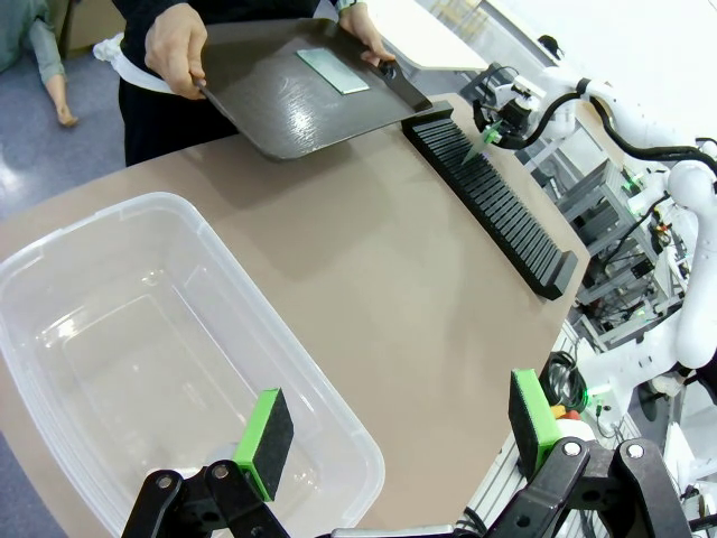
**Along the optical axis, what's the offset from the spot at <45, 448> to the spot at <112, 167>? Answer in cm.**
~115.3 centimetres

**Which one's nearer, the spot at <360, 460> or the spot at <235, 101>?**
the spot at <360, 460>

**Could you check which is nearer to the camera, the spot at <43, 290> or the spot at <300, 454>?**
the spot at <43, 290>

**how far between the spot at <300, 454> and the spot at <43, 290>
Answer in cm.**
~29.8 centimetres

**how far apart the spot at <112, 167> and the spot at <45, 448>
Answer in cm.**
~148.7 centimetres

